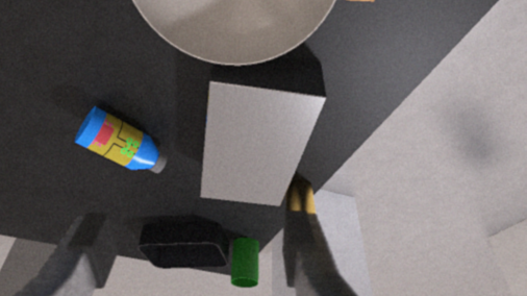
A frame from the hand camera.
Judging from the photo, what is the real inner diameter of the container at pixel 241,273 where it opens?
5.2 cm.
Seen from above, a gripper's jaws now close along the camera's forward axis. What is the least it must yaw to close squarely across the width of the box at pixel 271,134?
79°.
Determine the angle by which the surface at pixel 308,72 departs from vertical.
0°.
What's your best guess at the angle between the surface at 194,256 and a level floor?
90°.
